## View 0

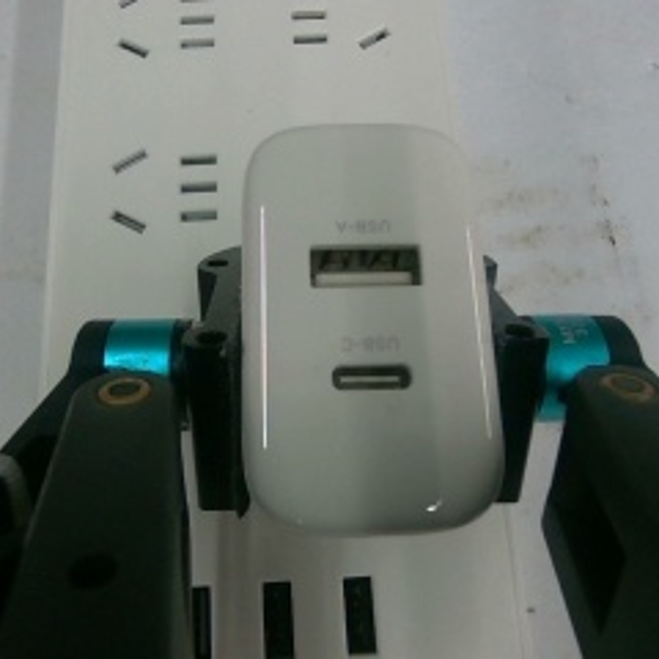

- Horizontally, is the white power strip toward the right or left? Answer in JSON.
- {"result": "left"}
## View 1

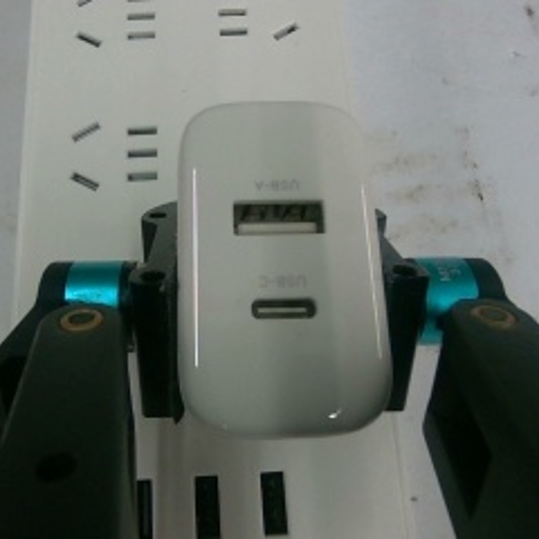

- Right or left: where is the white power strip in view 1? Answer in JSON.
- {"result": "left"}
